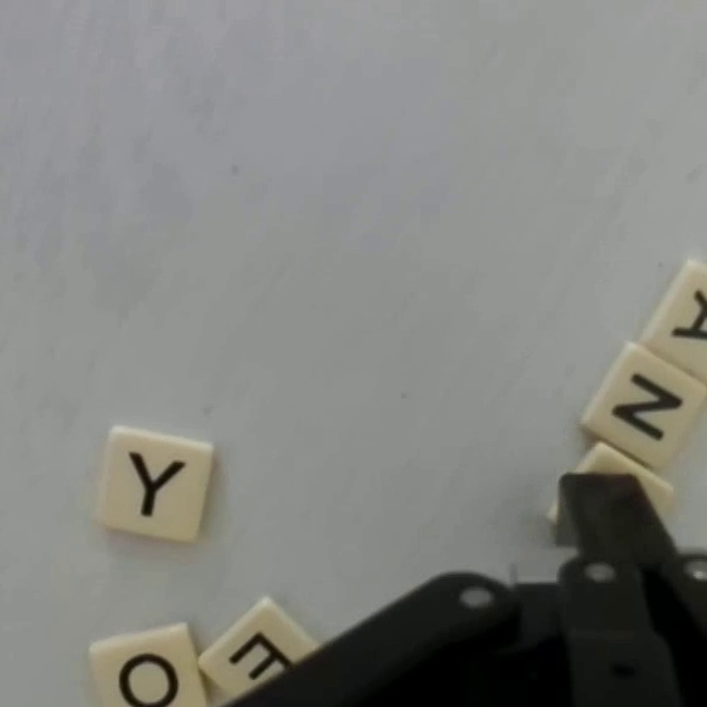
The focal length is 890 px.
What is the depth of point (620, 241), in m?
0.169
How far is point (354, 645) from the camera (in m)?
0.109
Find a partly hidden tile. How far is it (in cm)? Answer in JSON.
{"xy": [151, 693], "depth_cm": 16.8}
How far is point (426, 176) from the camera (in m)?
0.162
